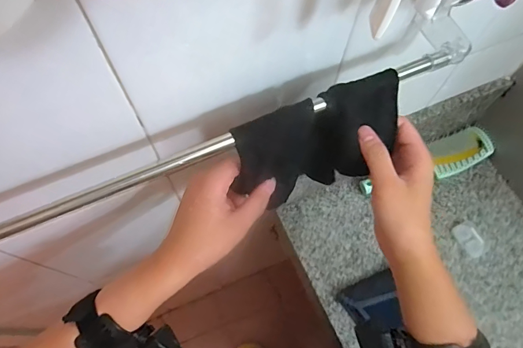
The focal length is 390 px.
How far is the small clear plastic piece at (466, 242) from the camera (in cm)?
65.4
